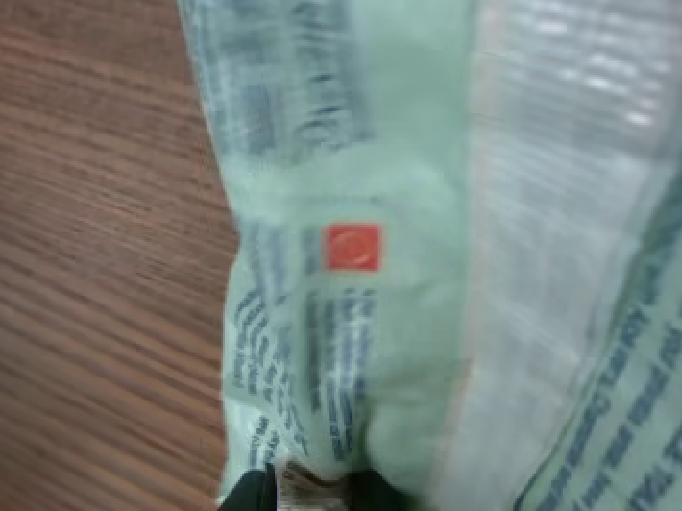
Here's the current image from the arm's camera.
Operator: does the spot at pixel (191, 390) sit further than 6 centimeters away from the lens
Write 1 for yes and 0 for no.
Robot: 1
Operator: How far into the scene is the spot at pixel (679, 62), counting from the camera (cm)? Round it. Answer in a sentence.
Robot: The distance from the camera to the spot at pixel (679, 62) is 7 centimeters.
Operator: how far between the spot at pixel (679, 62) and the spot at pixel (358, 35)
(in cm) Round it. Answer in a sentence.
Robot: The 3D distance between the spot at pixel (679, 62) and the spot at pixel (358, 35) comes to 4 centimeters.
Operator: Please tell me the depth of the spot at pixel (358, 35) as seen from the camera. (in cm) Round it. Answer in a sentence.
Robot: The spot at pixel (358, 35) has a depth from the camera of 8 centimeters.
